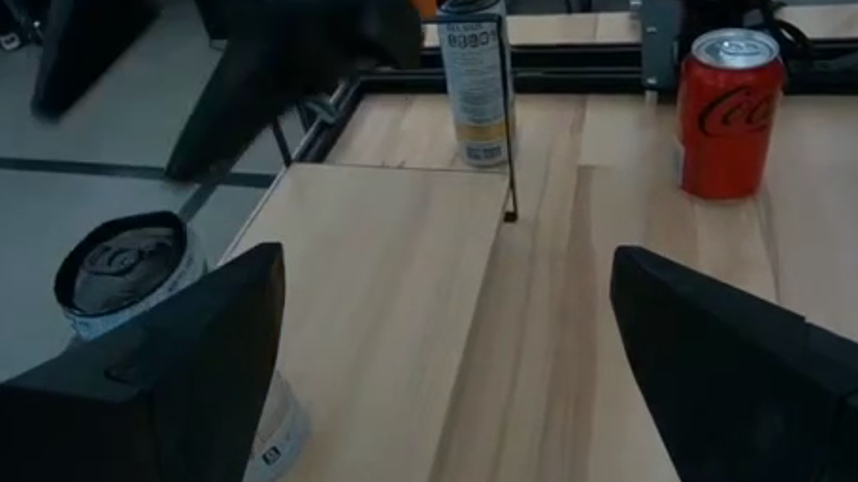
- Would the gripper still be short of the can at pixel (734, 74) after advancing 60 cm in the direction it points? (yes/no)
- no
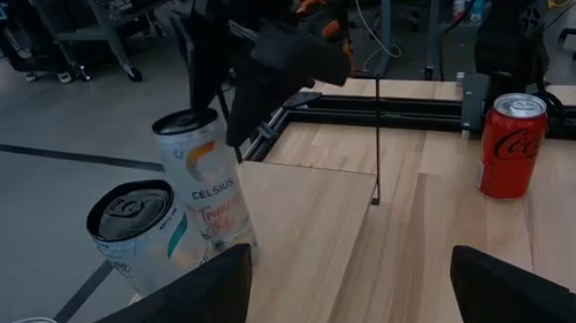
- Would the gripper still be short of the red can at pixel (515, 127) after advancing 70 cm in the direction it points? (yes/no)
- no
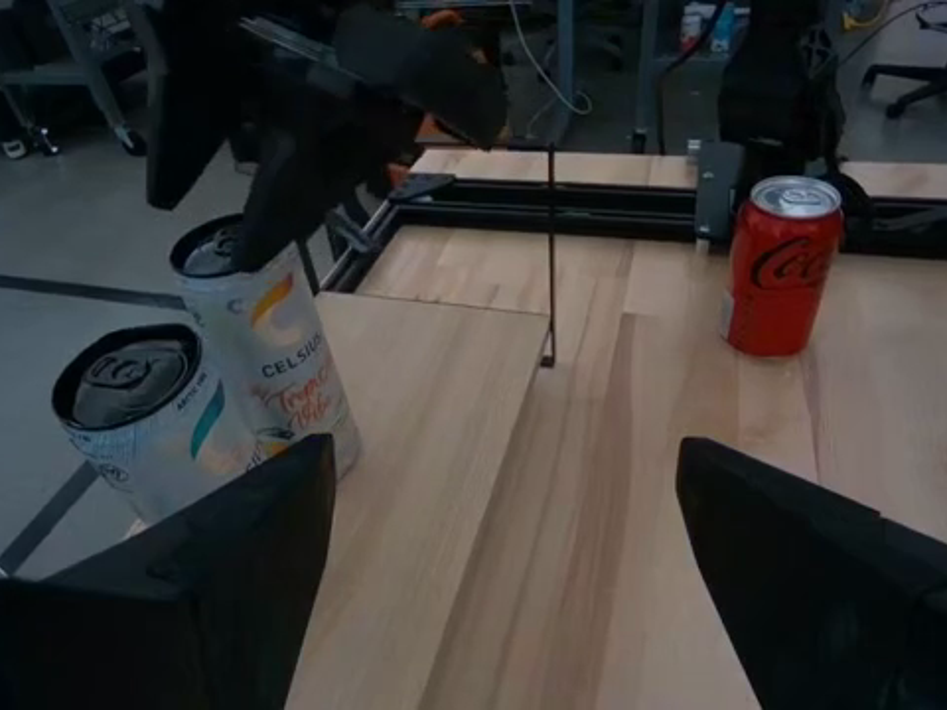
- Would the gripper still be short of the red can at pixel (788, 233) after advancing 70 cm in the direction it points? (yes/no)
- no
